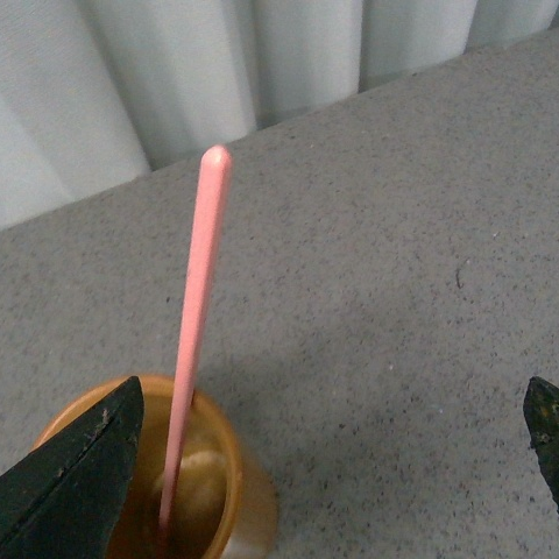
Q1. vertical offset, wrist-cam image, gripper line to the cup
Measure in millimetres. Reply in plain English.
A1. The gripper-frame vertical offset from the gripper line to the cup comes out to 69 mm down.

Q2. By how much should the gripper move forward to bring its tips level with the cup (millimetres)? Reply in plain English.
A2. Projected onto the approach axis, the distance from the fingertips to the cup comes to 29 mm.

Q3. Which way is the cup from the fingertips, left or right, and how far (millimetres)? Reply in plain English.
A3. Measured left/right from the fingertips, the cup sits 26 mm left.

